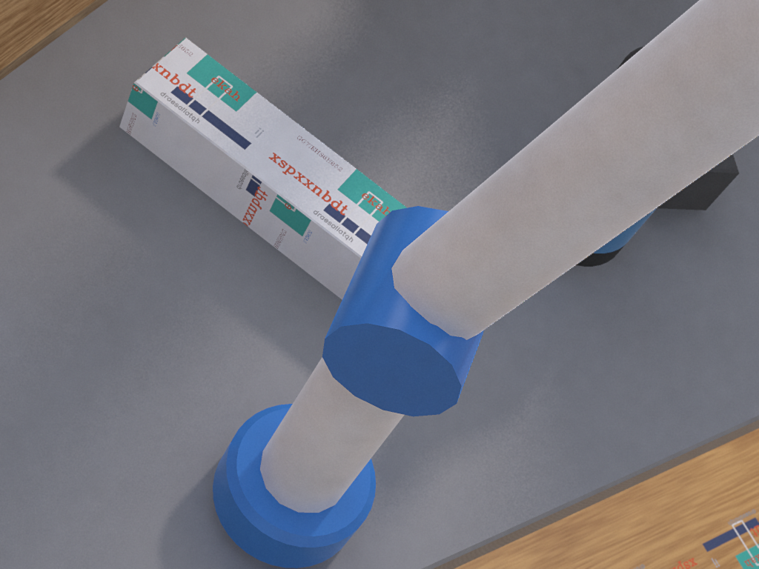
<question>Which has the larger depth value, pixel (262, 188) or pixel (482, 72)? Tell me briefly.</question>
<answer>Pixel (482, 72) is more distant.</answer>
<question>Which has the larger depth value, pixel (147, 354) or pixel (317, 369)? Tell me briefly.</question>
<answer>Pixel (147, 354) is more distant.</answer>
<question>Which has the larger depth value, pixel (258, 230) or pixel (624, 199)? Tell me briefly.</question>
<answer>Pixel (258, 230) is more distant.</answer>
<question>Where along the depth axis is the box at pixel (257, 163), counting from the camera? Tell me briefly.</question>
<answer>Depth: 82.9 centimeters.</answer>
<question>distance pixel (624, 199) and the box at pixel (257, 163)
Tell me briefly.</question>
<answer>They're about 35.1 centimeters apart.</answer>
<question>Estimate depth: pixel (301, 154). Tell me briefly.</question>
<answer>About 84.2 centimeters.</answer>
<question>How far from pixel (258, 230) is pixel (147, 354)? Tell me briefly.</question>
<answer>About 9.9 centimeters, straight-line.</answer>
